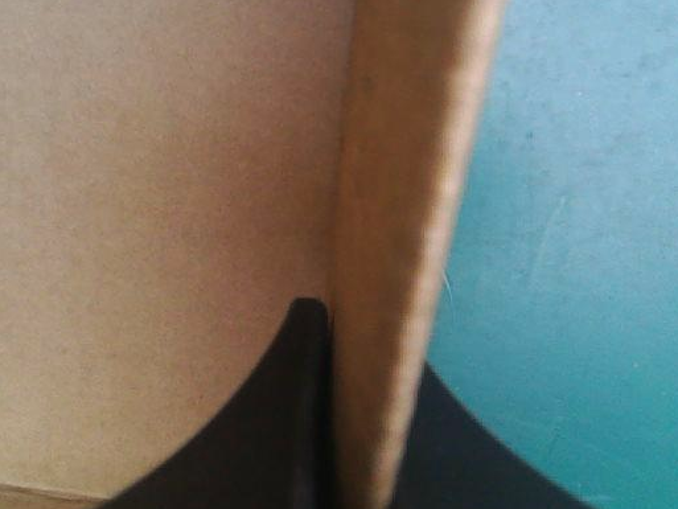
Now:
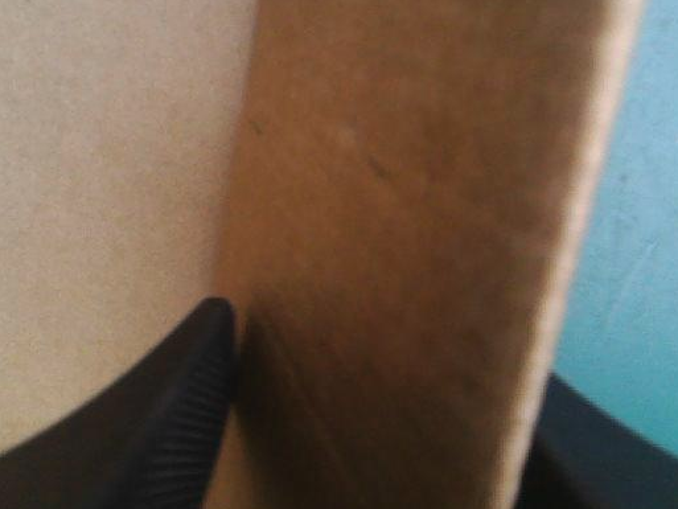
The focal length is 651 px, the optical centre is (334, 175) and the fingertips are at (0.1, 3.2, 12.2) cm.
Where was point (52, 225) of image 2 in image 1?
[18, 236]
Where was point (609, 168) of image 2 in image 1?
[514, 126]
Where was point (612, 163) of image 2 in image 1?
[517, 122]
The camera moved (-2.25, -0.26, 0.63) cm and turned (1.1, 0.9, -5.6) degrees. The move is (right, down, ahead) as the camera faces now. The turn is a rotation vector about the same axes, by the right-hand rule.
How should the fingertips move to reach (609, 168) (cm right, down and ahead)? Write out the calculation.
Match in image 1: (514, 126)
Lens distortion: small
Without the rotation = (514, 126) rotated by (-1.1, -0.9, 5.6) degrees = (506, 156)
Disparity in x = 506 - 609 = -103 px
Pixels from centre = 506 - 334 = 172 px
Depth = (focal length * move right - pixels from centre * move ahead) / disparity = (651 * (-2.25) - 172 * 0.63) / (-103) = (-1464.75 - 108.36) / (-103) = -1573.11 / (-103) = 15.3 cm
Right of the camera = (x - centre x) * depth / focal length = (609 - 334) * 15.3 / 651 = 6.5 cm
Down from the camera = (y - centre y) * depth / focal length = (168 - 175) * 15.3 / 651 = -0.2 cm
Offset = (right, down, depth) - fingertips = (6.5, -0.2, 15.3) - (0.1, 3.2, 12.2) = (6.4, -3.4, 3.1) cm
Between the fingers? no
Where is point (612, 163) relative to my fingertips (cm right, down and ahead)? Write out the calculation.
Match in image 1: (517, 122)
Lens distortion: small
Without the rotation = (517, 122) rotated by (-1.1, -0.9, 5.6) degrees = (509, 152)
Disparity in x = 509 - 612 = -103 px
Pixels from centre = 509 - 334 = 175 px
Depth = (focal length * move right - pixels from centre * move ahead) / disparity = (651 * (-2.25) - 175 * 0.63) / (-103) = (-1464.75 - 110.25) / (-103) = -1575 / (-103) = 15.3 cm
Right of the camera = (x - centre x) * depth / focal length = (612 - 334) * 15.3 / 651 = 6.5 cm
Down from the camera = (y - centre y) * depth / focal length = (163 - 175) * 15.3 / 651 = -0.3 cm
Offset = (right, down, depth) - fingertips = (6.5, -0.3, 15.3) - (0.1, 3.2, 12.2) = (6.4, -3.5, 3.1) cm
Between the fingers? no
